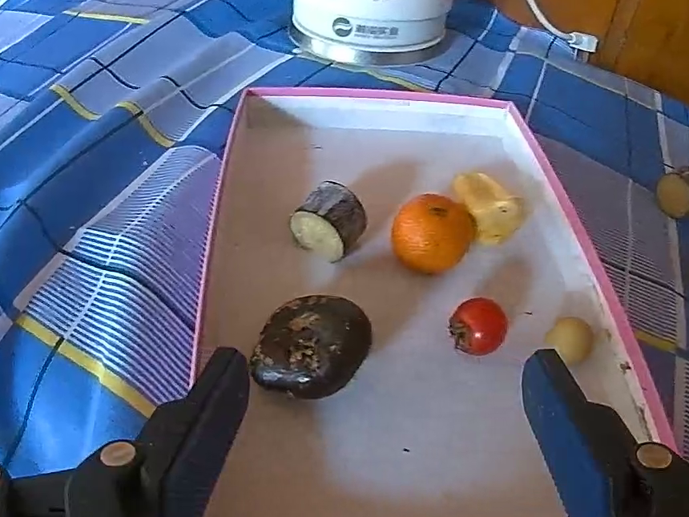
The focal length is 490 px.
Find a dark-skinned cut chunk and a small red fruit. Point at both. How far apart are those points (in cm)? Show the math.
Dark-skinned cut chunk: at (330, 220), depth: about 23.3 cm
Small red fruit: at (478, 325), depth: about 20.8 cm
Offset in the image plane: about 8.0 cm
Depth offset = 23.3 - 20.8 = 2.5 cm
Straight-line distance = sqrt(offset in the image plane^2 + depth offset^2) = sqrt(8.0^2 + 2.5^2) = 8.4 cm
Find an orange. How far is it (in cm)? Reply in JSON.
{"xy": [433, 232], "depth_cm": 23.2}
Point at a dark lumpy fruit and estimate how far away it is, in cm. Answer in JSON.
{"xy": [312, 345], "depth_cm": 18.2}
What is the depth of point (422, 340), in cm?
22.5
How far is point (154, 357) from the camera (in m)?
0.185
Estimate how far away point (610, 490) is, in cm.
6.5
